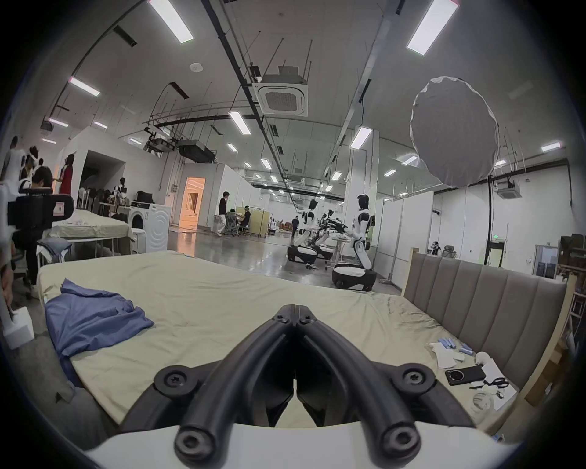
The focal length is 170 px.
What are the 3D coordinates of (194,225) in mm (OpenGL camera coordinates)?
(-4669, 428, -7432)

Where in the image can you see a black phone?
(464,376)

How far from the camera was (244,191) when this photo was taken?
330.80 inches

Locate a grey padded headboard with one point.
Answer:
[475,300]

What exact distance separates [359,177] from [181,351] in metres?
6.909

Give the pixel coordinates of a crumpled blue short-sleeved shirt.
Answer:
(91,320)

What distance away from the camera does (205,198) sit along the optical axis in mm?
7170

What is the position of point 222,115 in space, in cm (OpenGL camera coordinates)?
(-204.4, 346.7, -403.8)

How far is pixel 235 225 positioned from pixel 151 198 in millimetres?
4756

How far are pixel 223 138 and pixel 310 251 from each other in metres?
8.216

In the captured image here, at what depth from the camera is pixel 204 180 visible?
7185 millimetres

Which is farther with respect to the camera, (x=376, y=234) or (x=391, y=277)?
(x=376, y=234)

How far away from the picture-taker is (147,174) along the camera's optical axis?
5.481m

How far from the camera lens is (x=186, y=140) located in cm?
543.4

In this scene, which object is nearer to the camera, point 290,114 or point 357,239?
point 357,239

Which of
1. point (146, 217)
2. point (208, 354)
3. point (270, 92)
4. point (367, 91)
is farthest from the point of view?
point (367, 91)

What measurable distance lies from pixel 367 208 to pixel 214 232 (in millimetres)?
6513

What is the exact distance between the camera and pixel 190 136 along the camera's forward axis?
6376 mm

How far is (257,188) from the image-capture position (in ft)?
27.939

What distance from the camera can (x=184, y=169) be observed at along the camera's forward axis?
7.049 m
